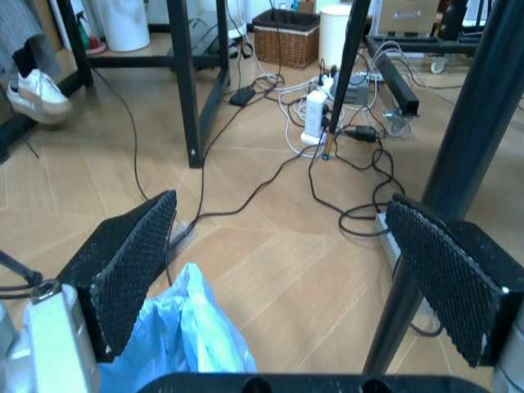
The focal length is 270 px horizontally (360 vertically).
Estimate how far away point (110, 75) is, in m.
1.783
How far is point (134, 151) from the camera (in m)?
1.167
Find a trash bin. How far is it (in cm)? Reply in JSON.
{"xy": [124, 20], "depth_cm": 200.2}
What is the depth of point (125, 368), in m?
0.406
